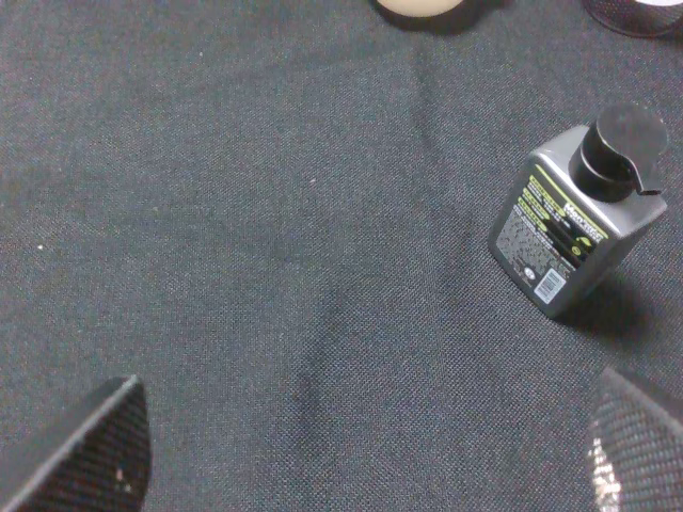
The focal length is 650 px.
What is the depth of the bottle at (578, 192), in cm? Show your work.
True size ≈ 6.5 cm
Opposite edges: (535, 149), (632, 246)
Size in pixels = sqrt((632 - 535)^2 + (246 - 149)^2) = 137 px
Depth = focal length * true size / size in pixels = 650 * 6.5 / 137 = 30.8 cm
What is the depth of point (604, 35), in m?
0.49
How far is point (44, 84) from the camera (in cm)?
45.0
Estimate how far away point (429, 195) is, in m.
0.42
